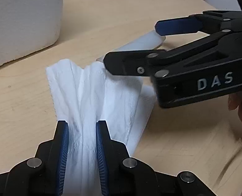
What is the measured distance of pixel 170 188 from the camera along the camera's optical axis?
0.239 ft

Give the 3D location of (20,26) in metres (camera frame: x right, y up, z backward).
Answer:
(-0.081, 0.059, -0.132)

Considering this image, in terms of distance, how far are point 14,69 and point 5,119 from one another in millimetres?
53

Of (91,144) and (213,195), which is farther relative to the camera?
(91,144)

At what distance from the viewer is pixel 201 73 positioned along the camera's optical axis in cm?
8.7

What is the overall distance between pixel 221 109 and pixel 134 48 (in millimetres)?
117

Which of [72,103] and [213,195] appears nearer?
[213,195]

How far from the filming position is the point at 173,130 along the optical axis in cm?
15.7

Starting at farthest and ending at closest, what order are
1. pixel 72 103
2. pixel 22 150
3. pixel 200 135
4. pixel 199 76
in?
pixel 200 135 > pixel 72 103 > pixel 22 150 > pixel 199 76

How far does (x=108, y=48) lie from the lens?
20.2 centimetres

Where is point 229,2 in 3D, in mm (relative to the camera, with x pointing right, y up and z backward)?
(675, 519, -887)

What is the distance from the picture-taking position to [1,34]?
12.1cm

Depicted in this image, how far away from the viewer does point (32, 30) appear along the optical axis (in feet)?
0.48

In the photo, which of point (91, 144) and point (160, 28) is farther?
point (160, 28)

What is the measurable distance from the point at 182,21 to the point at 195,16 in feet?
0.06

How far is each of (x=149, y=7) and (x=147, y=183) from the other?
314 mm

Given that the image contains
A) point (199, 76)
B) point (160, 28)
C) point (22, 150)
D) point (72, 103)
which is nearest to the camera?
point (199, 76)

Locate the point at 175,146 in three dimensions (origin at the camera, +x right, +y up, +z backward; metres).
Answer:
(0.045, -0.040, -0.147)

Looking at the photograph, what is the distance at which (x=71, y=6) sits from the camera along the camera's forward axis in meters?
0.25

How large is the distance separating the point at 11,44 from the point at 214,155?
0.20 metres

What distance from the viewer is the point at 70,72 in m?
0.15

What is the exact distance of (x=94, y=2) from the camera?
27.2 centimetres

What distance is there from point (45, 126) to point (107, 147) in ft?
0.19
